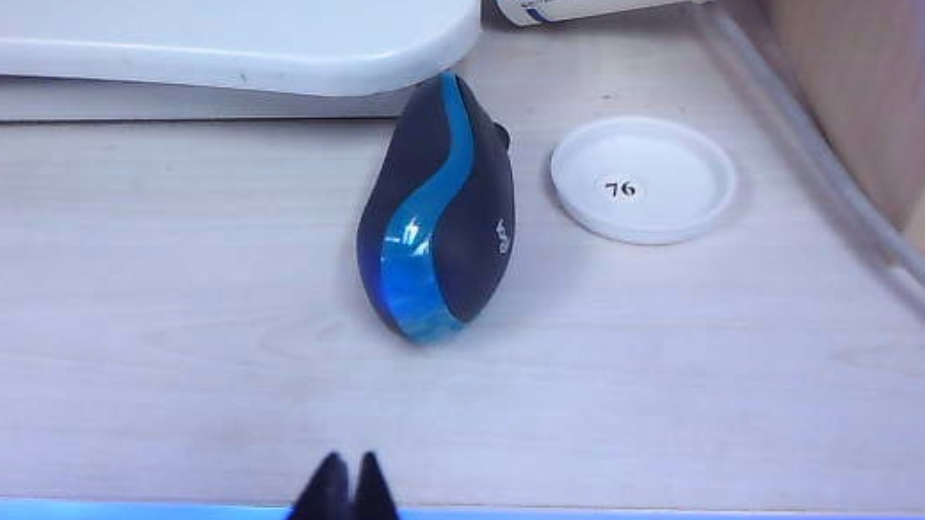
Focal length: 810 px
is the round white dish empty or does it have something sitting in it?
Empty, just a 76 label on it
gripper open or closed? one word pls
Open
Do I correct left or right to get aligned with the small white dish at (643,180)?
Right
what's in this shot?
A black and blue computer mouse and a shallow round white dish marked 76 on a light wood-look surface, with a rounded white object at top left, a cable along the right and dark gripper tips at the bottom.
